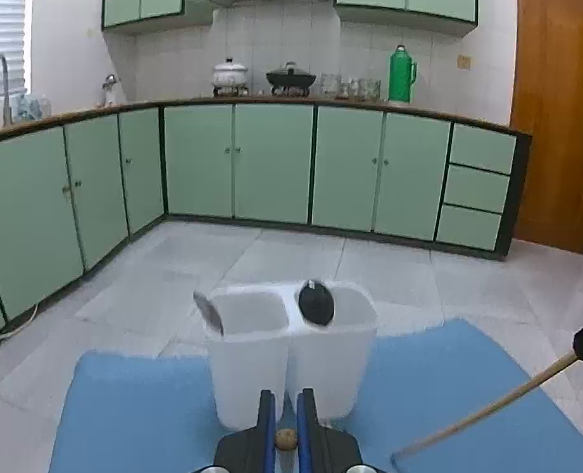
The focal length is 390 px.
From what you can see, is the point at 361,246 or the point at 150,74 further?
the point at 150,74

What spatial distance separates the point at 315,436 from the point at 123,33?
3.013 meters

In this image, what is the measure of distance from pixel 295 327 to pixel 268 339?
0.027 metres

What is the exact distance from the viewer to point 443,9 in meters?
1.731

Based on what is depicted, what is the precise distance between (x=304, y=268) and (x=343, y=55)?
146.7 centimetres

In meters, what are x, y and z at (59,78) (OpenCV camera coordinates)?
(-1.364, -1.015, 1.905)

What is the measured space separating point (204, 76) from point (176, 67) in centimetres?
24.0

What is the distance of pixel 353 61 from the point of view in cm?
234.0

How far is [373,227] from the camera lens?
217.2 centimetres

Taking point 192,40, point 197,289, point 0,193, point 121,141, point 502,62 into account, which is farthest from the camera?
point 192,40

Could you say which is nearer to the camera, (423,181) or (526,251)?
(423,181)

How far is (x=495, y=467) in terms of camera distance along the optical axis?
0.956 ft

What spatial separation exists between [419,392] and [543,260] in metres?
2.307

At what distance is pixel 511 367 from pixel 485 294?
1.390 m

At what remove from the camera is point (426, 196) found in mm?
2033

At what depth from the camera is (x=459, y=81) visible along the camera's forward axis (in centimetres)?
222.6

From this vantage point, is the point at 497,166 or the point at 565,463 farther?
the point at 497,166

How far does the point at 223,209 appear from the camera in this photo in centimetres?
235.2

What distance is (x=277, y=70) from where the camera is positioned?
7.287 ft

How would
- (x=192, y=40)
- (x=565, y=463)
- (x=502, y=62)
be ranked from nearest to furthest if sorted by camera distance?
(x=565, y=463), (x=502, y=62), (x=192, y=40)

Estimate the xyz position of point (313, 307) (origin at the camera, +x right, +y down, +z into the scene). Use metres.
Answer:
(0.021, 0.066, 0.354)

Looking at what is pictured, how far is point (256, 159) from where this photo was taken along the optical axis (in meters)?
2.190

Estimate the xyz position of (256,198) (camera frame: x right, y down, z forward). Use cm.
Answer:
(-20.6, -22.7, 227.5)
